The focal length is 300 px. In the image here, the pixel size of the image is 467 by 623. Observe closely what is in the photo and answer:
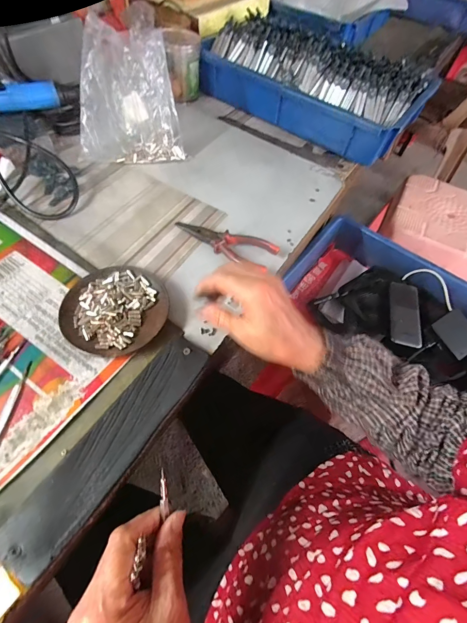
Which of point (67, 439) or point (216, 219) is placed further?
point (216, 219)

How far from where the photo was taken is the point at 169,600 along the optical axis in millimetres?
193

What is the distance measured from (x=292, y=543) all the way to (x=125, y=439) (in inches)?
7.65

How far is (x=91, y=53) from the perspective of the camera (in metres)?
0.465

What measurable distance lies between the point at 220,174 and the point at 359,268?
0.344 m

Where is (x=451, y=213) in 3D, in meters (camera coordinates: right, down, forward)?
(0.588, -0.261, 0.817)

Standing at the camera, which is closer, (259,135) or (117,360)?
(117,360)

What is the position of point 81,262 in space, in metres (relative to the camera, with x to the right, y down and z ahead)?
(-0.194, -0.061, 0.393)

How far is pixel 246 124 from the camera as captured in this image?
620mm

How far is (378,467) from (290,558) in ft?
0.573

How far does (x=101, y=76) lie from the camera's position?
478mm

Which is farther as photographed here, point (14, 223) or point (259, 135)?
point (259, 135)

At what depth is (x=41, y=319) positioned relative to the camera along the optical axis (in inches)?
13.61

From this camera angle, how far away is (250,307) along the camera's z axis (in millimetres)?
273

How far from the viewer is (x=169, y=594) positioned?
19.5 centimetres

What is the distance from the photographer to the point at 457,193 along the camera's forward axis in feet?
2.868

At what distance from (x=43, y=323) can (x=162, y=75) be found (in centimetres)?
39.4

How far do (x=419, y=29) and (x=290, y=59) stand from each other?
86.5 cm

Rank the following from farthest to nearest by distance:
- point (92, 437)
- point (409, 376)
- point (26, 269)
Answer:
point (26, 269) > point (409, 376) > point (92, 437)

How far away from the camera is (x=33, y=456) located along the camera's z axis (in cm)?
26.9

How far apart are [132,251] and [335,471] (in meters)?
0.389

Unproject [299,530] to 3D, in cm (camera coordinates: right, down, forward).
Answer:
(6.8, 22.5, 30.4)

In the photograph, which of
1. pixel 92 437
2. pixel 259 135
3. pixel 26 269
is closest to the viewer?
pixel 92 437
